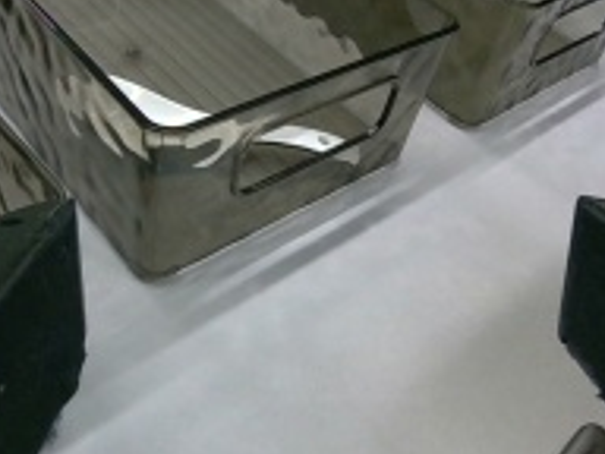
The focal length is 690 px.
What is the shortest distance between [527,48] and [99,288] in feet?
0.775

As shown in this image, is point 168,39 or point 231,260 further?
point 168,39

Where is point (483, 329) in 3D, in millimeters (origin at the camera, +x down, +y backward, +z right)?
(40, -277, 71)

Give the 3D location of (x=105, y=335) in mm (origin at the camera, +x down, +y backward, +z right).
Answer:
(38, -239, -69)

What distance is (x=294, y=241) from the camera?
287 millimetres

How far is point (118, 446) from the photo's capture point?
0.702 feet

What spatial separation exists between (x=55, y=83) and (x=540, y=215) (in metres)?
0.227

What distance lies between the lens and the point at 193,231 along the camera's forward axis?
0.822 ft

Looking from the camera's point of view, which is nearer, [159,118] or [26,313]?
[26,313]

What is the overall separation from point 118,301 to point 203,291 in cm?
3.2

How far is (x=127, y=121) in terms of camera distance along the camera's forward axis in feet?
0.692

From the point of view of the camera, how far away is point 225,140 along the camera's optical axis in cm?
22.2

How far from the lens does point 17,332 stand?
2.95 inches

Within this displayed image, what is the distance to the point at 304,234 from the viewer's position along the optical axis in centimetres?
29.1

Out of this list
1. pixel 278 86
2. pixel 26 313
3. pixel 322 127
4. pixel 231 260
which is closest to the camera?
pixel 26 313

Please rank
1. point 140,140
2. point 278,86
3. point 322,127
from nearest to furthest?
1. point 140,140
2. point 322,127
3. point 278,86

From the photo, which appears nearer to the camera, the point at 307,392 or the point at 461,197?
the point at 307,392

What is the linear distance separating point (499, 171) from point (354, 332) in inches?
5.30

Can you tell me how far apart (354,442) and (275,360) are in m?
0.039

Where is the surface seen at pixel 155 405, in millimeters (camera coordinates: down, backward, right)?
(58, -226, -49)

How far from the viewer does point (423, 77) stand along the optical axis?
0.291m

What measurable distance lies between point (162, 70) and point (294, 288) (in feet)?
0.471

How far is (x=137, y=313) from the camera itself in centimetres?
24.8
